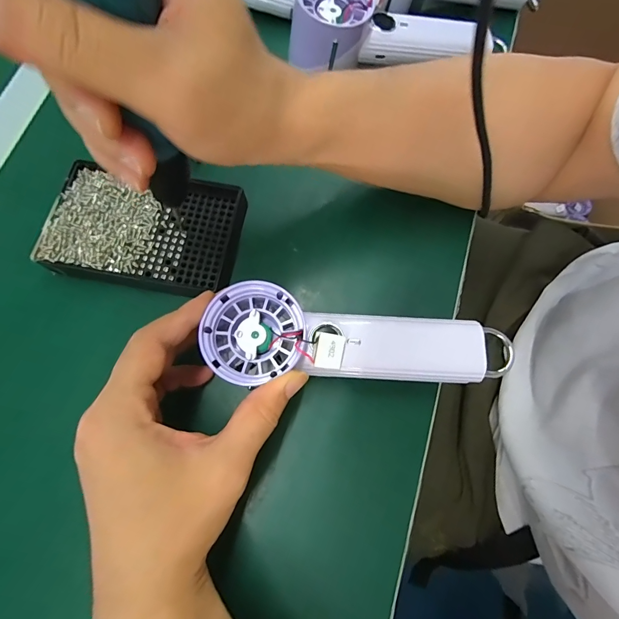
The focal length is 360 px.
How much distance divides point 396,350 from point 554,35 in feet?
3.839

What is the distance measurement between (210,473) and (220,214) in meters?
0.191

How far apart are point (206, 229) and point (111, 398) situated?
15.2 centimetres

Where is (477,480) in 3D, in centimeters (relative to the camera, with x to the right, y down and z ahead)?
(18.0, 18.2, 38.3)

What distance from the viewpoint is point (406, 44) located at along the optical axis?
0.303m

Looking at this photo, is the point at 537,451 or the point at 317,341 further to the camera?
the point at 537,451

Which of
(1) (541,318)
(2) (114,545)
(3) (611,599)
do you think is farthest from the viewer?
(1) (541,318)

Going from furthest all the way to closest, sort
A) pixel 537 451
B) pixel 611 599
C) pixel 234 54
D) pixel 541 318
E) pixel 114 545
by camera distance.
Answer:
pixel 541 318, pixel 537 451, pixel 611 599, pixel 114 545, pixel 234 54

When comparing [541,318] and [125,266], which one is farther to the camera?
[541,318]

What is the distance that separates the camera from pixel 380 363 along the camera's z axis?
0.224 meters

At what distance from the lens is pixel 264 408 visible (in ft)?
0.628

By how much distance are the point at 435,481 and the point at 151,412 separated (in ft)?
1.058

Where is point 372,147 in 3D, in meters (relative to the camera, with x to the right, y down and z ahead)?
(0.036, -0.093, 0.205)

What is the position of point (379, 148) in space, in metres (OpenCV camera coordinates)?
(0.041, -0.094, 0.208)

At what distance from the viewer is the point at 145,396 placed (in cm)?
17.4

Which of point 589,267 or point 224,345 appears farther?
point 589,267

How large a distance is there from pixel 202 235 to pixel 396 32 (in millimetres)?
235

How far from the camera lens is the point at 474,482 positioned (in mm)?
382

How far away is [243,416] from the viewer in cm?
18.7

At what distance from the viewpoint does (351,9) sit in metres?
0.289

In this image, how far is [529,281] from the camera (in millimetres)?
420

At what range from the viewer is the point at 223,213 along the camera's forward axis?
28.3cm

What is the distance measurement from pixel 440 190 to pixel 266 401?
0.626 ft
